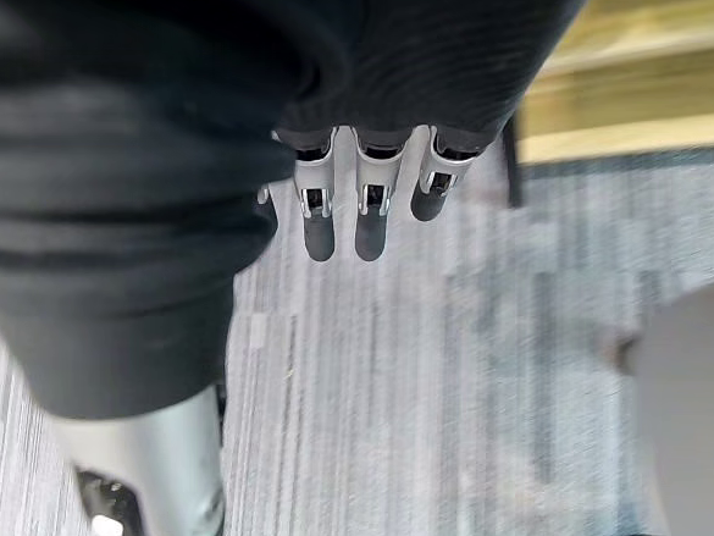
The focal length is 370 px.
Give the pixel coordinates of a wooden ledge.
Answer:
(652, 76)

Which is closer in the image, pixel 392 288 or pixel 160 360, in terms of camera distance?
pixel 160 360

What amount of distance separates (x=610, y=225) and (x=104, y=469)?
59.9cm

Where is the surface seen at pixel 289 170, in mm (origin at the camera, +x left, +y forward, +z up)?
(11, 62, 16)

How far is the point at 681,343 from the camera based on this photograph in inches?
8.17

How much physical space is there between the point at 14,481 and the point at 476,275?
140.3 cm

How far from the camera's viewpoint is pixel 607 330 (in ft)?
1.609

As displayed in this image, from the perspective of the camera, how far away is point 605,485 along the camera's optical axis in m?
0.465

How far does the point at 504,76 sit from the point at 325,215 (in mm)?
87

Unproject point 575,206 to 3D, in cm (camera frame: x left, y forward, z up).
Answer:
(-30.5, 52.6, 8.6)

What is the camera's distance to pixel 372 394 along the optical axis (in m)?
0.604

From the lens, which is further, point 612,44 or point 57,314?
point 612,44

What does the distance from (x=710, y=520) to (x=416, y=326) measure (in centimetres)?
41.8

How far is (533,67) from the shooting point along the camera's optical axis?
67 millimetres

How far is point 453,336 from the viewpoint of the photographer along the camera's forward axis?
1.856ft

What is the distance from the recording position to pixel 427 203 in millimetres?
159

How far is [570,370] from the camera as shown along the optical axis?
0.499 metres

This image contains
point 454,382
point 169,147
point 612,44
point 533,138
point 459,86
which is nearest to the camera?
point 169,147
